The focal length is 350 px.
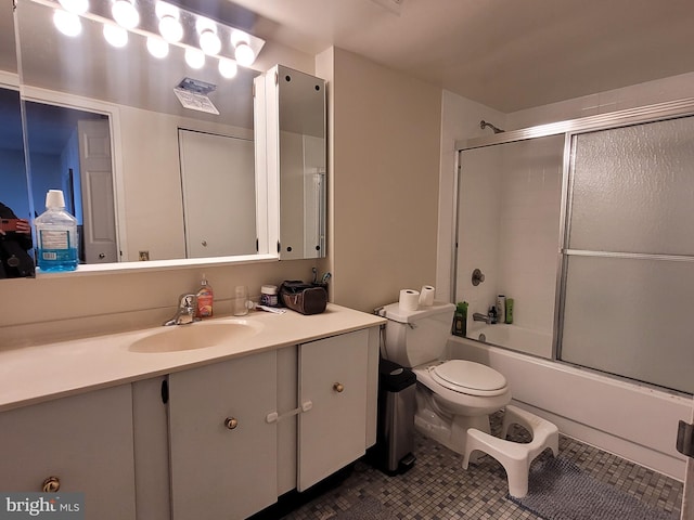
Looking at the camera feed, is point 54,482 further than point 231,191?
No

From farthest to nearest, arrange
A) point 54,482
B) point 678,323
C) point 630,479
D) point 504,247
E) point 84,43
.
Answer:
point 504,247 > point 678,323 > point 630,479 > point 84,43 > point 54,482

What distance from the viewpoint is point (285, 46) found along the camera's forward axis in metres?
1.74

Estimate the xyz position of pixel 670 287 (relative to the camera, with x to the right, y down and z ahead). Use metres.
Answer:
(1.84, 0.16, 2.00)

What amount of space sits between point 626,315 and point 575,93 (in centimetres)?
151

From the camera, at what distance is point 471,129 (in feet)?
8.43

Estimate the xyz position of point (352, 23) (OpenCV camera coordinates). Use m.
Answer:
(0.03, -1.04, 1.55)

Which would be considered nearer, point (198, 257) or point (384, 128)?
point (198, 257)

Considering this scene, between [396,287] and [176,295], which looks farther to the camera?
[396,287]

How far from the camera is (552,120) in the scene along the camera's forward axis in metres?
2.63

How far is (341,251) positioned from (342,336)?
0.58 metres

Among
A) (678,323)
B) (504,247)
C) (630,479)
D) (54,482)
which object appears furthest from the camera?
(504,247)

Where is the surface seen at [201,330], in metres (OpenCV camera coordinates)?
(-0.59, 0.29, 1.42)

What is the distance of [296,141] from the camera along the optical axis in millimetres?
1729

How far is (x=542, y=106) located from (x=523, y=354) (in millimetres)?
1859

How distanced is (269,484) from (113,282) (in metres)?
0.94

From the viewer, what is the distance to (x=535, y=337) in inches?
105

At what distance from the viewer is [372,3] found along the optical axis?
1.41 meters

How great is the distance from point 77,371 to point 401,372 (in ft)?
4.24

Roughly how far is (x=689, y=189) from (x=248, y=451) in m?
2.56

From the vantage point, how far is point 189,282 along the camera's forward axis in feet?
4.97

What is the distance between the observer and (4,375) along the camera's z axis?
0.93 metres

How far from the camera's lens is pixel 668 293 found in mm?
2020
